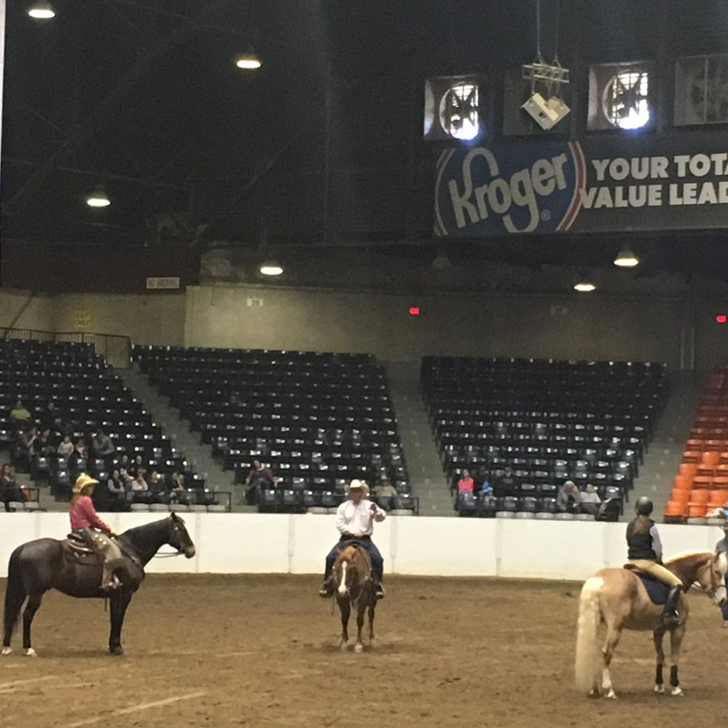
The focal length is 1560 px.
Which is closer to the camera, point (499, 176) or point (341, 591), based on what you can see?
point (341, 591)

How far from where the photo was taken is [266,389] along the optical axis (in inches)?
1336

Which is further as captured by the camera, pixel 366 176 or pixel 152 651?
pixel 366 176

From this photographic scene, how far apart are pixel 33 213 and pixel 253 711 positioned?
83.1ft

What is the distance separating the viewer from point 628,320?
37.2 m

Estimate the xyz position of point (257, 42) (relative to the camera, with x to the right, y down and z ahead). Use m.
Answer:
(-2.09, -6.29, 30.51)

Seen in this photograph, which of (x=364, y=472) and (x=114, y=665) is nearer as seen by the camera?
(x=114, y=665)

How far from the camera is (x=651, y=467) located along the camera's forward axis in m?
32.5

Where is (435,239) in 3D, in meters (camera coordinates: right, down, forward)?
(1.43, -2.48, 31.04)

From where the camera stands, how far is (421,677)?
14.6 metres

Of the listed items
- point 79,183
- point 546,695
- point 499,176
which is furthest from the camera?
point 79,183

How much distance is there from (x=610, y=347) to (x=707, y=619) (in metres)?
16.6

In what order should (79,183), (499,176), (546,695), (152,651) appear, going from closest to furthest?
(546,695) → (152,651) → (499,176) → (79,183)

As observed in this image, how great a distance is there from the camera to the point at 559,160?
28.9 meters

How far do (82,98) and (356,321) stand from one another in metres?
9.10

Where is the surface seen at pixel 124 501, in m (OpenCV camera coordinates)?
(-4.05, 2.33, 26.48)

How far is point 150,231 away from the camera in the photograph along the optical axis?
120 ft

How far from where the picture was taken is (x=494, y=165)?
97.7 feet

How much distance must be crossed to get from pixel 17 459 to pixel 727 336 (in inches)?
683

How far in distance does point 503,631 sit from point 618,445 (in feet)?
45.7

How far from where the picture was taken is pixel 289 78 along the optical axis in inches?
1283

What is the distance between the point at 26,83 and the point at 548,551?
14.1 meters

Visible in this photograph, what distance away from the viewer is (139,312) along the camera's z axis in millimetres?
36896
